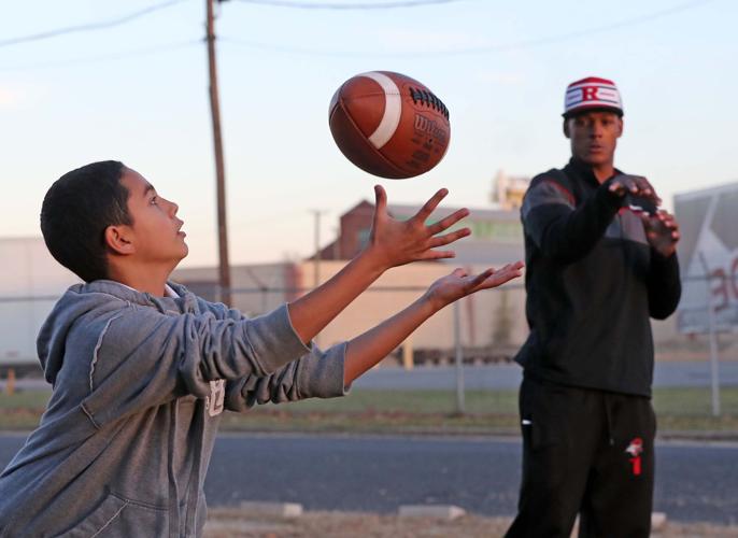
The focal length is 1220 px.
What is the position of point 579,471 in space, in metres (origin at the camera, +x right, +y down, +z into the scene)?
(0.85, 0.82, 4.89)

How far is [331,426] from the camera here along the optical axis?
15.0 m

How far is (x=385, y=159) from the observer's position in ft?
12.3

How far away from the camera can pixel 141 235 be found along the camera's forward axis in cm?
323

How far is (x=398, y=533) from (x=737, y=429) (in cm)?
756

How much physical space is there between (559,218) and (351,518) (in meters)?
3.41

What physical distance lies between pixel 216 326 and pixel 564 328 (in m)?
2.25

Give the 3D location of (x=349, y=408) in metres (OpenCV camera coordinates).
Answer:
(-0.29, 2.06, 18.02)

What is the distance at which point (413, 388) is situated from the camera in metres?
22.6

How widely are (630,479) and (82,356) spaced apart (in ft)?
8.65

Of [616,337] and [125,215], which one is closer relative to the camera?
[125,215]

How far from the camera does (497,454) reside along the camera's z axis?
38.6 feet

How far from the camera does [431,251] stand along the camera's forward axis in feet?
10.0

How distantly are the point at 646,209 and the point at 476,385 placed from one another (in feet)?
57.0

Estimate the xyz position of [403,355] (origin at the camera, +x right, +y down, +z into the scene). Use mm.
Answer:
(829, 2052, 28812)

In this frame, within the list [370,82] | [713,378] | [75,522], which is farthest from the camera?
[713,378]

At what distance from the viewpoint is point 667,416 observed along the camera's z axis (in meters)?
15.2

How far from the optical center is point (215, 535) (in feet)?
23.5

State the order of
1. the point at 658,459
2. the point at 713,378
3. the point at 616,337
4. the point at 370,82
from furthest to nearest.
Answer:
the point at 713,378, the point at 658,459, the point at 616,337, the point at 370,82

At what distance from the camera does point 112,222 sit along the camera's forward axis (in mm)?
3186

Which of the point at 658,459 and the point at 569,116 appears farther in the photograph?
the point at 658,459

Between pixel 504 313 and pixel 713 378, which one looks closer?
pixel 713 378

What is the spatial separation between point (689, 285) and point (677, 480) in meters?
18.0
